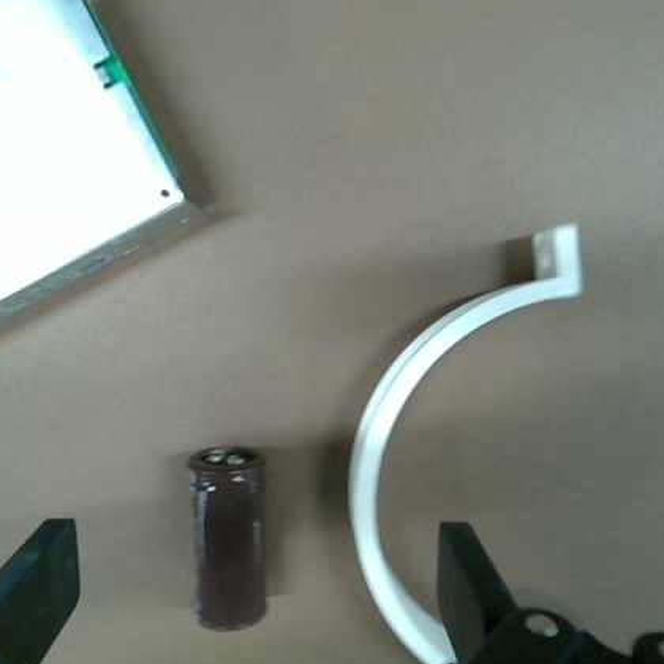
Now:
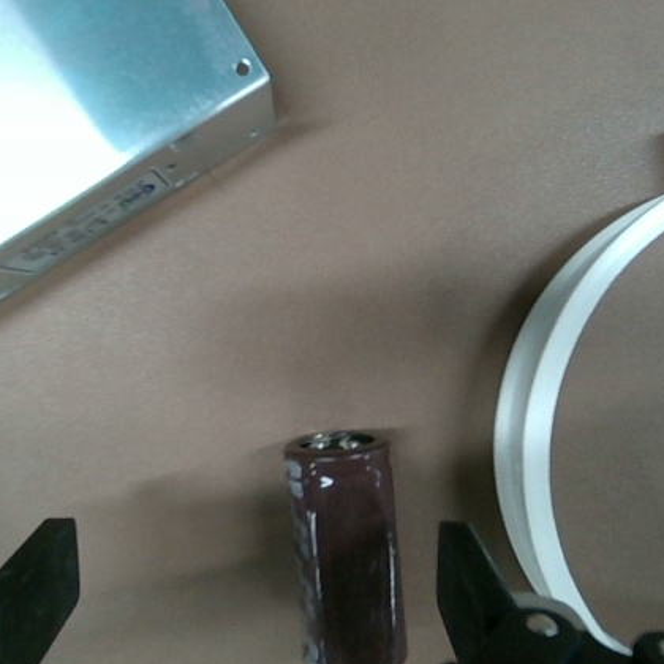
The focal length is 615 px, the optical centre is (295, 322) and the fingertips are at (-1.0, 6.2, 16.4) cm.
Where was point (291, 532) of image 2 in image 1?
[190, 517]
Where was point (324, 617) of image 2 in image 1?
[206, 583]
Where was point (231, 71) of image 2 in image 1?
[157, 194]
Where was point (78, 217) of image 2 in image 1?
[46, 282]
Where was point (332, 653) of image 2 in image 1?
[210, 608]
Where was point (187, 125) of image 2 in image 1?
[125, 230]
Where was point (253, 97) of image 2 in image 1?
[174, 210]
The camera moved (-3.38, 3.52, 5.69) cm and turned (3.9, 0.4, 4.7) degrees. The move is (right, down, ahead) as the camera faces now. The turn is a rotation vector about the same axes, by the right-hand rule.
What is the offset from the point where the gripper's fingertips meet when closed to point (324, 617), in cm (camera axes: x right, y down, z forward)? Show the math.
Match in image 1: (206, 583)
Lens distortion: small
With the camera's turn undone = (206, 583) rotated by (-3.9, -0.4, -4.7) degrees = (223, 641)
Shift in x = 223 − 324 = -101 px
Pixels from centre = 223 − 295 = -72 px
Depth = (focal length × move right − pixels from centre × move ahead) / shift = (615 × (-3.38) − (-72) × 5.69) / (-101) = (-2078.7 − (-409.68)) / (-101) = -1669.02 / (-101) = 16.5 cm
Right of the camera = (x − centre x) × depth / focal length = (324 − 295) × 16.5 / 615 = 0.8 cm
Down from the camera = (y − centre y) × depth / focal length = (617 − 322) × 16.5 / 615 = 7.9 cm
From the fingertips = (right, down, depth) − fingertips = (0.8, 7.9, 16.5) − (-1.0, 6.2, 16.4) = (1.8, 1.7, 0.1) cm
Would the fingertips close on that exact spot? maybe
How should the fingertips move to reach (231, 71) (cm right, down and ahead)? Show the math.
Match in image 1: (157, 194)
Lens distortion: small
With the camera's turn undone = (157, 194) rotated by (-3.9, -0.4, -4.7) degrees = (146, 249)
Shift in y = 249 − 71 = 178 px
Pixels from centre = 249 − 322 = -73 px
Depth = (focal length × move down − pixels from centre × move ahead) / shift = (615 × 3.52 − (-73) × 5.69) / 178 = (2164.8 − (-415.37)) / 178 = 2580.17 / 178 = 14.5 cm
Right of the camera = (x − centre x) × depth / focal length = (231 − 295) × 14.5 / 615 = -1.5 cm
Down from the camera = (y − centre y) × depth / focal length = (71 − 322) × 14.5 / 615 = -5.9 cm
From the fingertips = (right, down, depth) − fingertips = (-1.5, -5.9, 14.5) − (-1.0, 6.2, 16.4) = (-0.5, -12.1, -1.9) cm
Would the fingertips close on that exact spot? no
